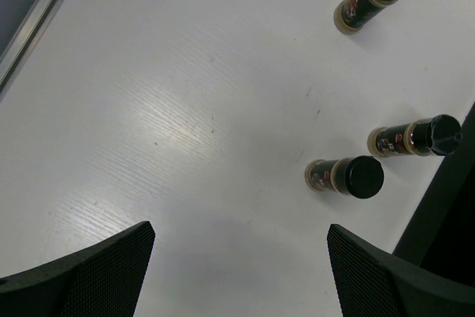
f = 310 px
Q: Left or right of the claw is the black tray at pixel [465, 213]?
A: right
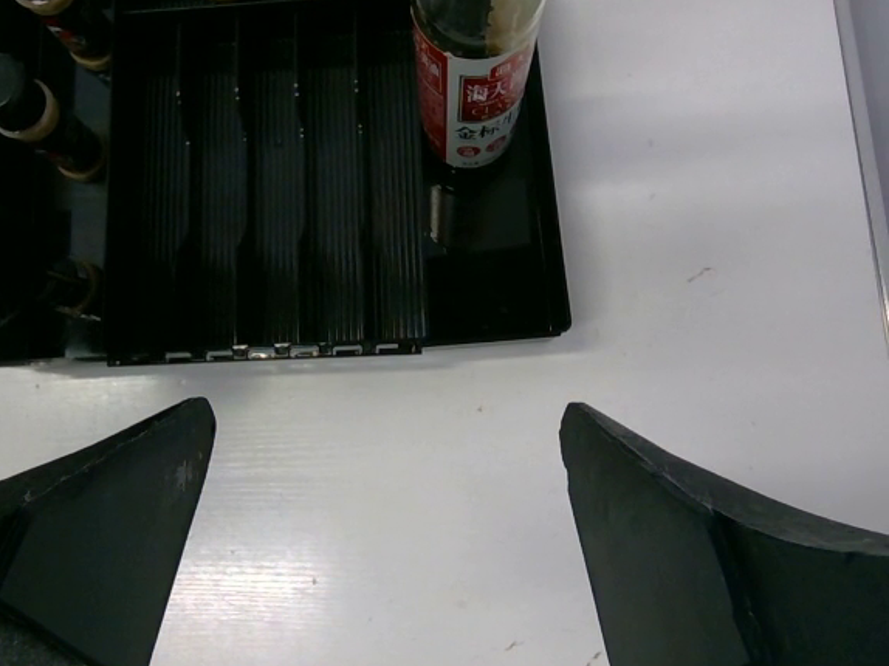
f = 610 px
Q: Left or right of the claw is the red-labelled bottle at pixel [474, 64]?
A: right
